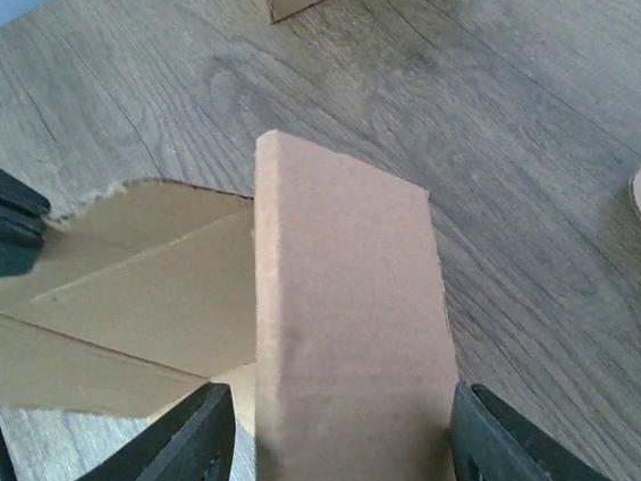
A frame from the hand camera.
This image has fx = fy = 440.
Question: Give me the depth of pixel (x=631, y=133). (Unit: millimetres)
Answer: About 323 millimeters

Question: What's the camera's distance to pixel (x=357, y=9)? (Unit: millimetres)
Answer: About 418 millimeters

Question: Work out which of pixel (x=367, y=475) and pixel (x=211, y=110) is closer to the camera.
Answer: Pixel (x=367, y=475)

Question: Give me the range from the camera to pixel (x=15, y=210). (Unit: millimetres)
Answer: About 96 millimeters

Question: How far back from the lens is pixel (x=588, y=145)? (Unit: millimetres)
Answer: About 324 millimeters

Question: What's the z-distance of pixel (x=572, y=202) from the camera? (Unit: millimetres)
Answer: About 308 millimeters

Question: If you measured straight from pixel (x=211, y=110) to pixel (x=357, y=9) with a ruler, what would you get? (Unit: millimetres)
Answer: About 169 millimeters

